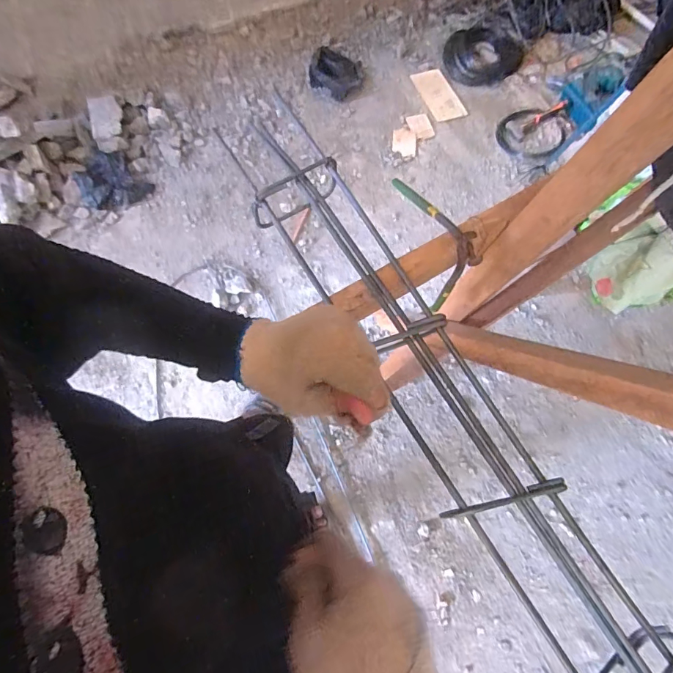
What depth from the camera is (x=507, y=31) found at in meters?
2.191

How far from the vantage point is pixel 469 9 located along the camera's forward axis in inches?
87.52

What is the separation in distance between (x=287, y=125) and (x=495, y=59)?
1130 mm

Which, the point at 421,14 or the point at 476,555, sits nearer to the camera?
the point at 476,555

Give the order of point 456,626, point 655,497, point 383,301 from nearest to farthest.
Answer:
1. point 383,301
2. point 456,626
3. point 655,497

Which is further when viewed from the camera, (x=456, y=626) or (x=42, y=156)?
(x=42, y=156)

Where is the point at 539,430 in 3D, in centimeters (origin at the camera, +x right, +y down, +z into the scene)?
(70.9, 32.8, 148.3)

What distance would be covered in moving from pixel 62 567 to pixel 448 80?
249.2 cm

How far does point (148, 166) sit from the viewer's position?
6.030 feet

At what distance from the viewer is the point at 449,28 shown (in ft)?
7.310

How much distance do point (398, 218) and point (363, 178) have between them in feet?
0.855

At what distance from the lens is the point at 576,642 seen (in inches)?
46.82

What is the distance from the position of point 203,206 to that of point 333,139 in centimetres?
68.7

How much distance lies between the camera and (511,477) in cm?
48.0

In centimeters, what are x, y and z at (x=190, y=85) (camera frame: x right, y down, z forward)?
(-72.4, -125.0, 211.9)

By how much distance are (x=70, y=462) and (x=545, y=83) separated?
2.573 m

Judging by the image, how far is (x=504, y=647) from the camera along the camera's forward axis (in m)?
1.198

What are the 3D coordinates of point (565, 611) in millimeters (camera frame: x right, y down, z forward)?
(672, 808, 1249)

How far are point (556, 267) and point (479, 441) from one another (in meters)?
0.352

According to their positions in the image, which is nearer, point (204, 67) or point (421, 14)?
point (204, 67)

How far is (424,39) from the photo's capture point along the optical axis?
7.445ft

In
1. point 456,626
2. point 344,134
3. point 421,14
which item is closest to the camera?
point 456,626

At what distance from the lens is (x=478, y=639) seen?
120.9 centimetres
